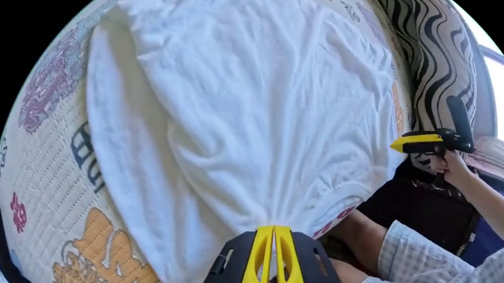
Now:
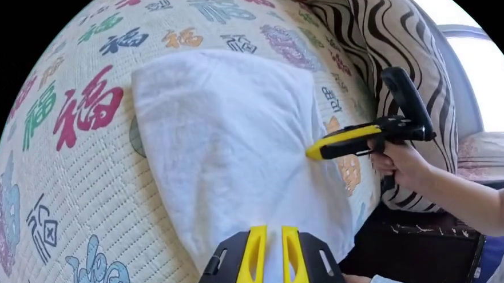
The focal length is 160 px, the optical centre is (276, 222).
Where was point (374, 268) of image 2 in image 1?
[394, 212]
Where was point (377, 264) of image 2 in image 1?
[396, 209]
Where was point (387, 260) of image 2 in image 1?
[404, 207]
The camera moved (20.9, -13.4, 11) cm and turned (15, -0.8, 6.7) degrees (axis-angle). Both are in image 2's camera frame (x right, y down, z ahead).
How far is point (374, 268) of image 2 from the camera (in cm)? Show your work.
Match in image 1: (394, 212)
Lens distortion: too large to triangulate
Depth ≈ 57.8 cm
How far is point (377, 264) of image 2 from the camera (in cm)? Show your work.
Match in image 1: (396, 209)
Lens distortion: too large to triangulate
Depth ≈ 57.1 cm
